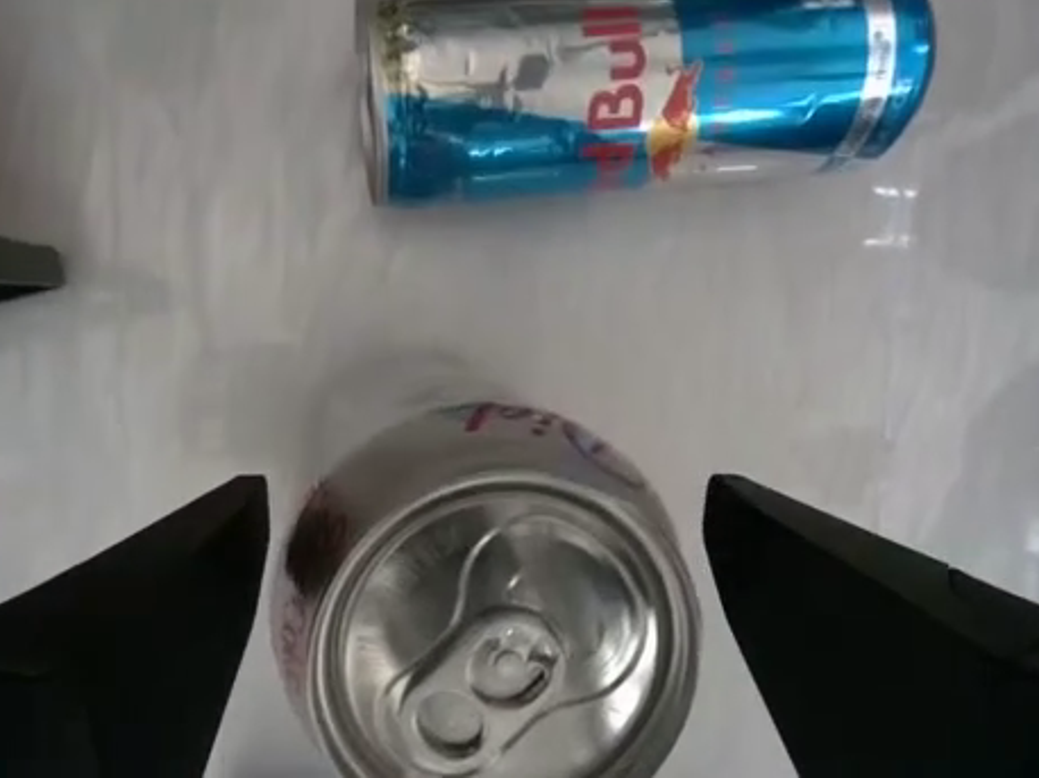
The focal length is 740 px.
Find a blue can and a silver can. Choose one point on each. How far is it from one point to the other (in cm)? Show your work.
Blue can: pixel (559, 85), depth ≈ 16.1 cm
Silver can: pixel (488, 606), depth ≈ 9.7 cm
Offset across the image ≈ 9.7 cm
Depth offset = 16.1 - 9.7 = 6.4 cm
Distance = √(offset across the image² + depth offset²) = √(9.7² + 6.4²) = 11.6 cm
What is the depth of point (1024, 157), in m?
0.233
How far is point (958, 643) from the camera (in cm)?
6.1
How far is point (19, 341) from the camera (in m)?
0.202
